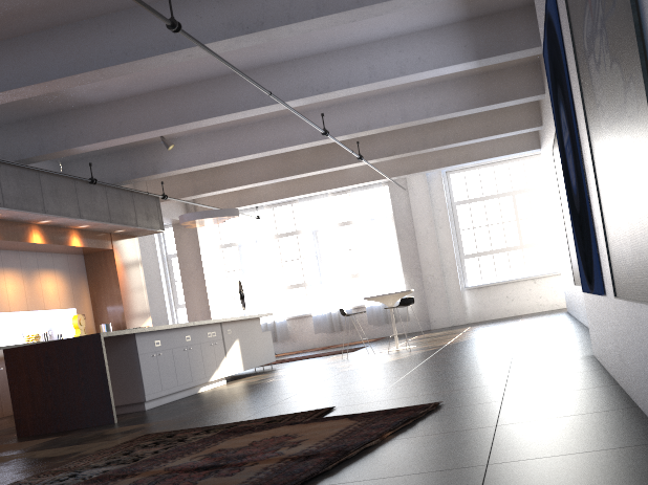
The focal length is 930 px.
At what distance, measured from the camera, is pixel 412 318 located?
22.7 m

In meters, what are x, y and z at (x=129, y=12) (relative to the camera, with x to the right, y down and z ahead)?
(-1.87, -2.20, 9.13)

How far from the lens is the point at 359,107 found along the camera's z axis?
14.5m

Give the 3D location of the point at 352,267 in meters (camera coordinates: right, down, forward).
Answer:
(0.72, 0.63, 23.20)

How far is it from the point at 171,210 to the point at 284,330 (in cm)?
478

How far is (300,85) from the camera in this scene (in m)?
11.7

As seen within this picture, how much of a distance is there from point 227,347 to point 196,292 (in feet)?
23.8

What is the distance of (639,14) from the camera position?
113 inches

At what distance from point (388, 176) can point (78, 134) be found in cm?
813

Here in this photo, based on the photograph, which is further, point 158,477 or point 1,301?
point 1,301

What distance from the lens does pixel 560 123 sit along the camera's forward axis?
7446 millimetres

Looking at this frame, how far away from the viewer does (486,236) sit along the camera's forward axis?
22688mm

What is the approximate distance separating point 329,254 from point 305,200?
1.48m

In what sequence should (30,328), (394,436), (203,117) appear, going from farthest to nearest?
1. (30,328)
2. (203,117)
3. (394,436)

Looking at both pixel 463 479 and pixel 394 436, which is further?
pixel 394 436

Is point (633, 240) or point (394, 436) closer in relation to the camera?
point (633, 240)

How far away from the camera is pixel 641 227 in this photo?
3480 millimetres

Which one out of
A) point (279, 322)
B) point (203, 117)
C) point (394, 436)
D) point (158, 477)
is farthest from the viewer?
point (279, 322)

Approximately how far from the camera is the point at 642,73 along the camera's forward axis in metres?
2.81

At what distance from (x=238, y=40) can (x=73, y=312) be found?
298 inches

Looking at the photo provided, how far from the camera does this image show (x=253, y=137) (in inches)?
586

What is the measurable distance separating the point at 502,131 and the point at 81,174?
741 centimetres

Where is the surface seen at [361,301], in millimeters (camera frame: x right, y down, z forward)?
(930, 1469, 23123)
